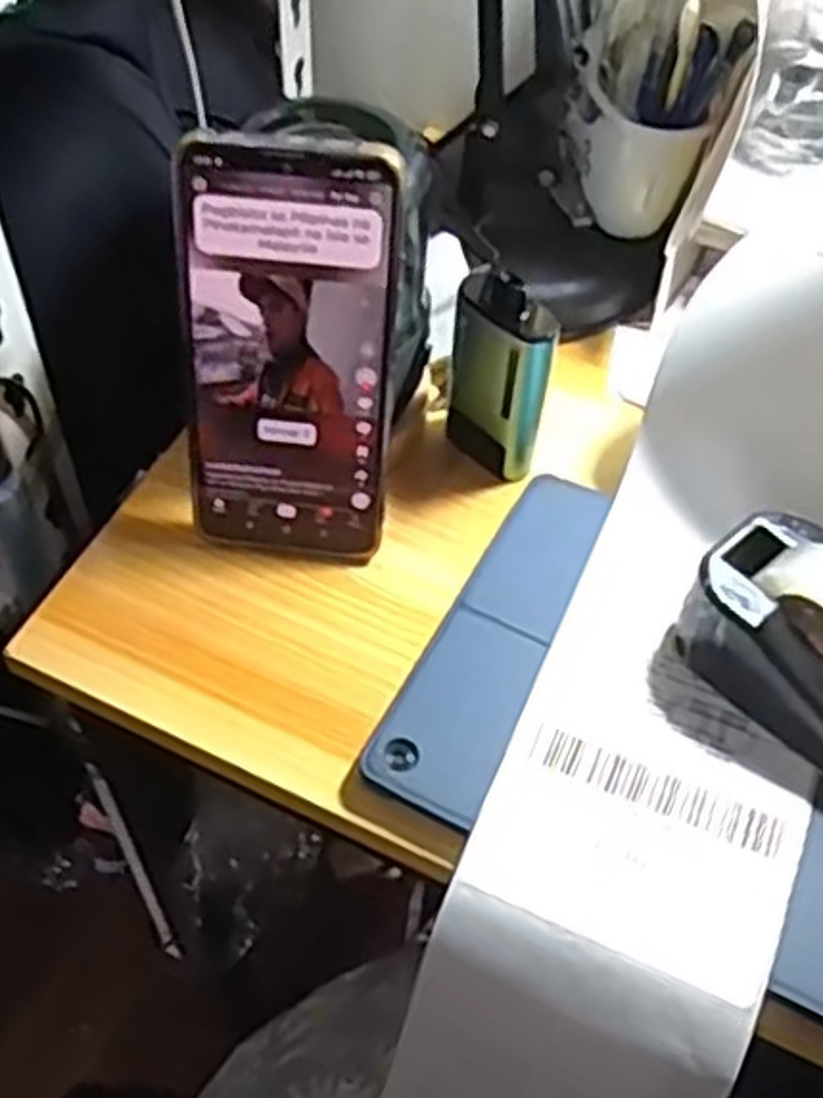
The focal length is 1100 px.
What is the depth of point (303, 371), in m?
0.405
